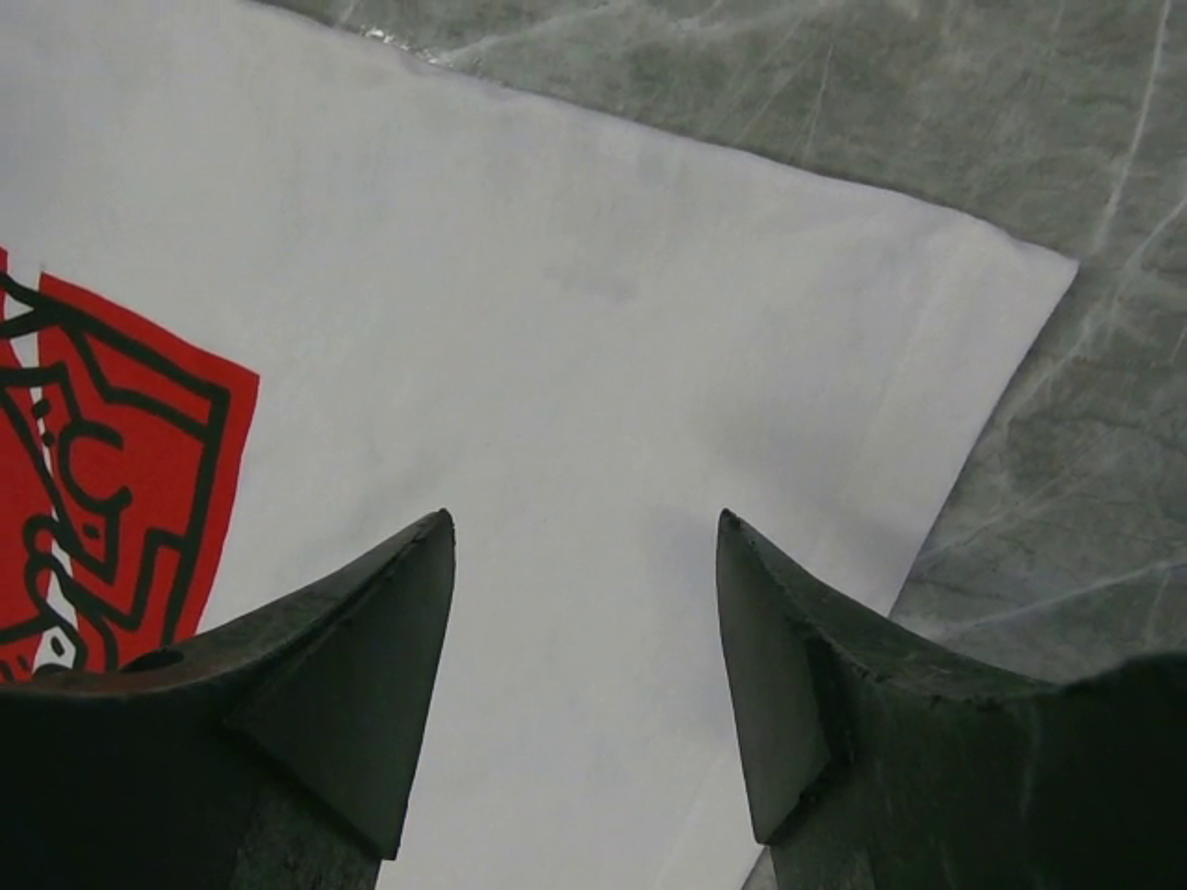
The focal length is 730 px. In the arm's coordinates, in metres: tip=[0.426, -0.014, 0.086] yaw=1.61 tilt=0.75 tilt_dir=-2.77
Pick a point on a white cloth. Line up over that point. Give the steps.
White cloth: at (575, 329)
Going straight down, the gripper lands at: (664, 463)
Gap right in the picture ≈ -0.027 m
Gap up in the picture ≈ 0.039 m
Picture right, in the arm's axes = (cos(yaw), sin(yaw)) = (cos(1.61), sin(1.61)) = (-0.039, 0.999)
Picture up, in the arm's axes = (-sin(yaw), cos(yaw)) = (-0.999, -0.039)
Move = gap right · picture right + gap up · picture up = -0.027 · (-0.039, 0.999) + 0.039 · (-0.999, -0.039) = (-0.038, -0.028) m
Goal = tip + move = (0.426, -0.014) + (-0.038, -0.028) = (0.388, -0.042) m
Distance to move = √((-0.038)² + (-0.028)²) = 0.047 m
Already lined up (within 0.02 m)? 0.047 ≥ 0.02, so no
